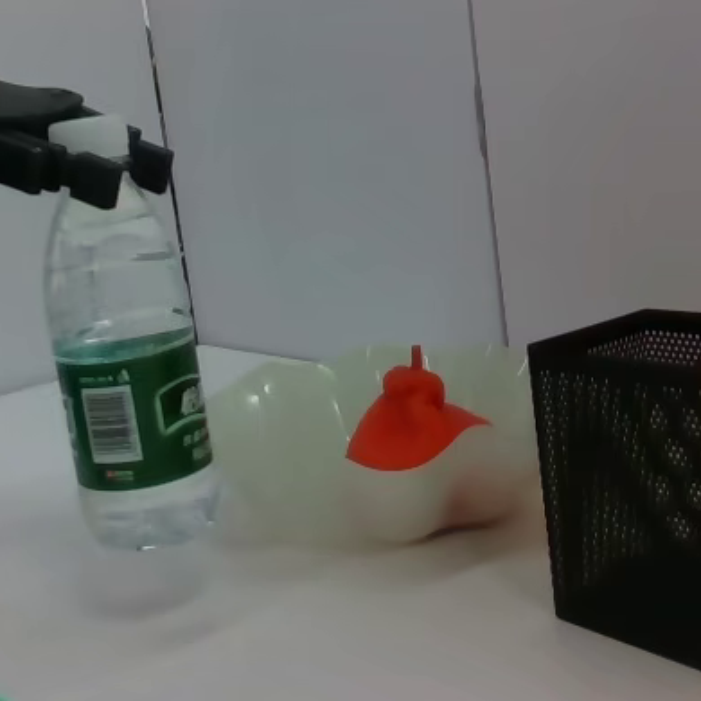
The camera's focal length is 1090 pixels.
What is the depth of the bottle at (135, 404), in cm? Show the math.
Physical span ≈ 13.9 cm
Endpoints: (99, 209), (161, 545)
Span in the image = sqrt((161 - 99)^2 + (545 - 209)^2) = 342 px
Depth = focal length * physical span / span in the image = 1090 * 13.9 / 342 = 44.3 cm
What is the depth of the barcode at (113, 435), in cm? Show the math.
Physical span ≈ 3.1 cm
Endpoints: (105, 388), (118, 463)
Span in the image = sqrt((118 - 105)^2 + (463 - 388)^2) = 76 px
Depth = focal length * physical span / span in the image = 1090 * 3.1 / 76 = 44.5 cm
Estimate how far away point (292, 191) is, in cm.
90.9
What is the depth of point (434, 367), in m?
0.660
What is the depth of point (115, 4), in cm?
102.3
